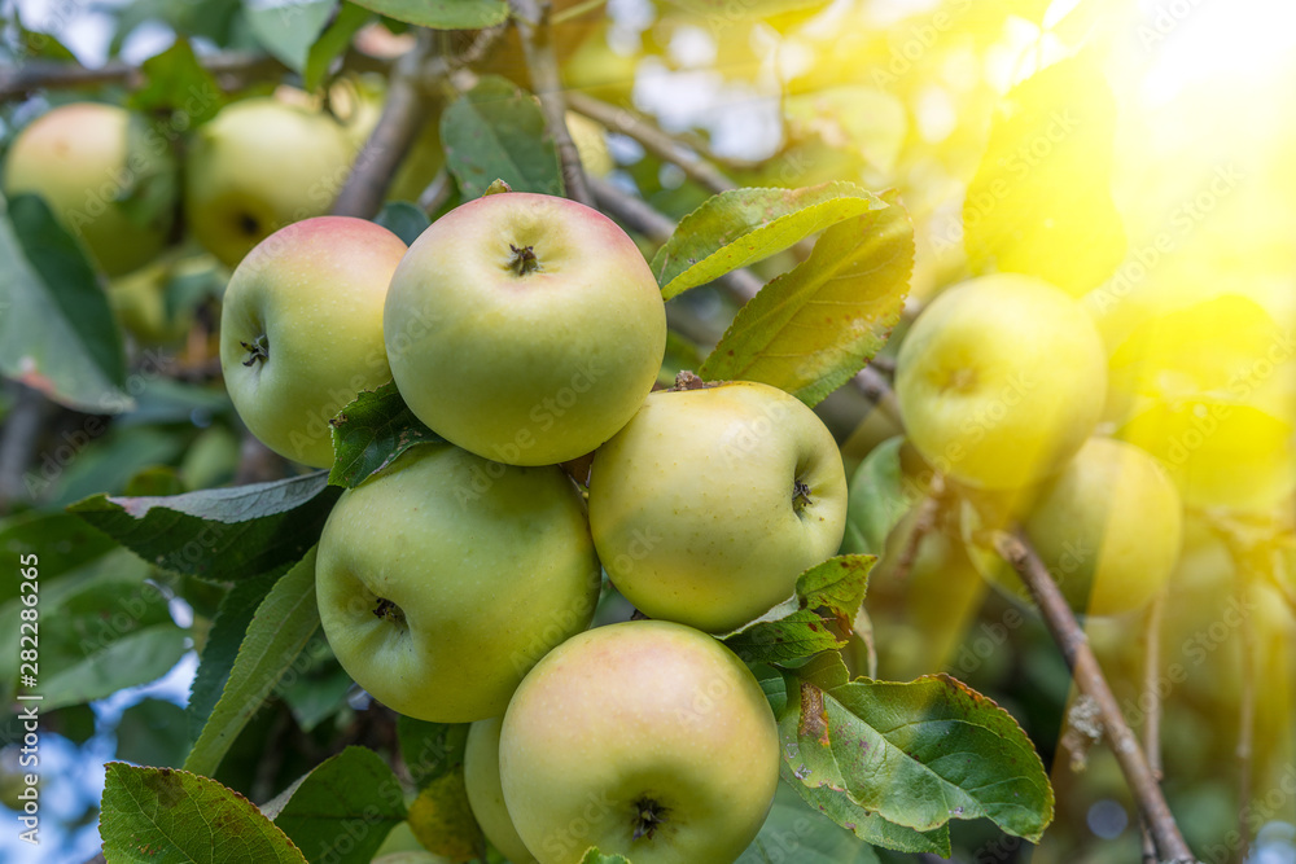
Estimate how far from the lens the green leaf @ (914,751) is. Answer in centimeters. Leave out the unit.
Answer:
32.0
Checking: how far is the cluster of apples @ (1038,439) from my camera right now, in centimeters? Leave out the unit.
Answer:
42.4
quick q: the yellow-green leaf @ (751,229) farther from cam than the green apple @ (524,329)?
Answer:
yes
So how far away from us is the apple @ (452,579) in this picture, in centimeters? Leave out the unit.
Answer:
31.5
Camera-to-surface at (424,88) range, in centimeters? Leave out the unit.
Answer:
56.4
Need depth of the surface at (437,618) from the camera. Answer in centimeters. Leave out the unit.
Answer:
31.5
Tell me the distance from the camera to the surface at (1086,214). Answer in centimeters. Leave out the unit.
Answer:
43.7
